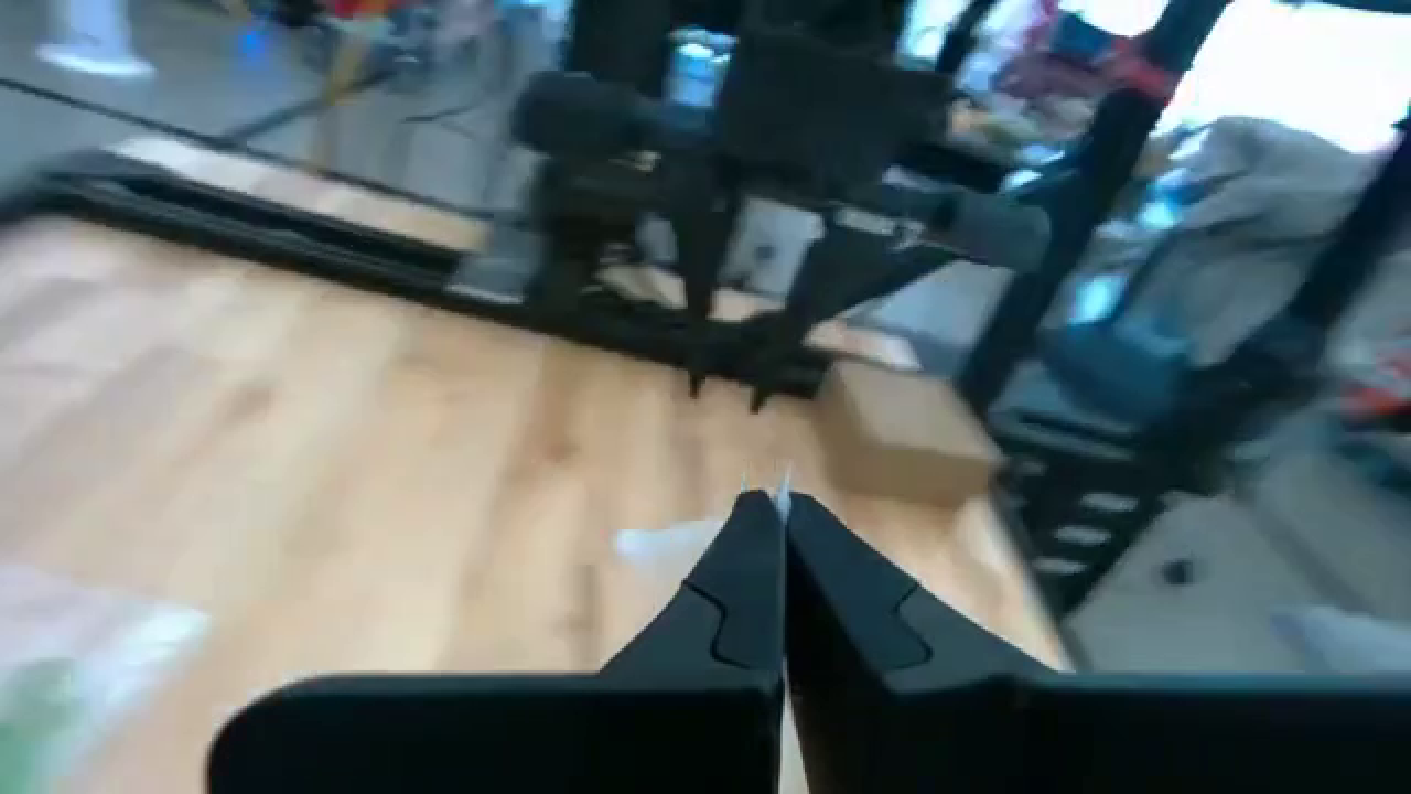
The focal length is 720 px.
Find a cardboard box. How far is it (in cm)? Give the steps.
Pixel: (909, 448)
Opposite edges: (817, 419), (999, 455)
Size in pixels = √((999 - 817)² + (455 - 419)²) = 186 px
True size ≈ 13.8 cm
Distance from the camera = focal length · true size / size in pixels = 720 · 13.8 / 186 = 53.4 cm
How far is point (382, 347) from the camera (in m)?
0.502
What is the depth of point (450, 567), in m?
0.364
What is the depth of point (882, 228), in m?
0.255
